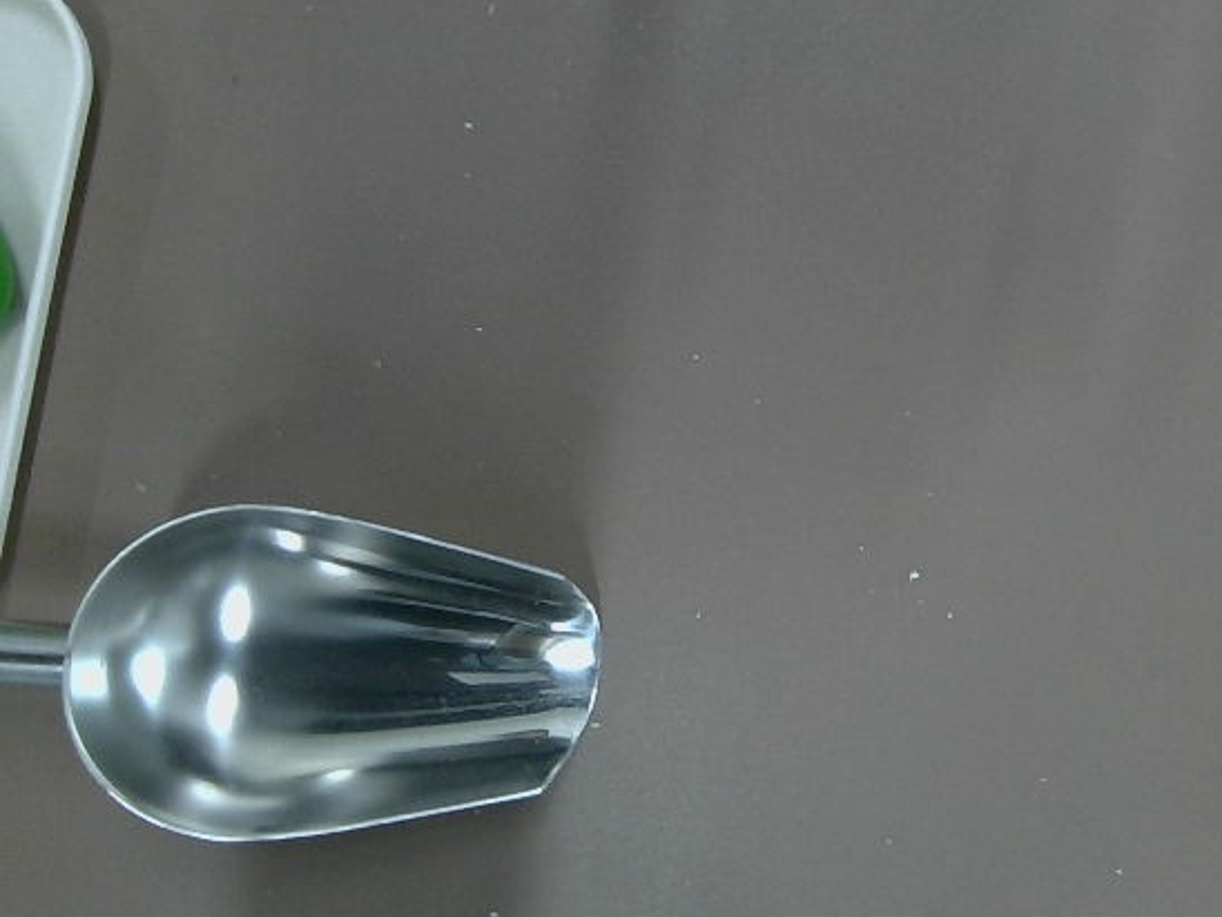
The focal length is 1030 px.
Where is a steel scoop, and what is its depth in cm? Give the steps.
Position in the image: (337, 672)
Edge pixels: (322, 514), (338, 831)
Span in pixels = sqrt((338 - 322)^2 + (831 - 514)^2) = 317 px
True span: about 9.7 cm
Distance from the camera = focal length * true span / span in pixels = 1030 * 9.7 / 317 = 31.5 cm
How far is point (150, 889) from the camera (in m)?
0.338
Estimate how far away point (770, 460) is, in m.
0.333
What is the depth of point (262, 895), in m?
0.337
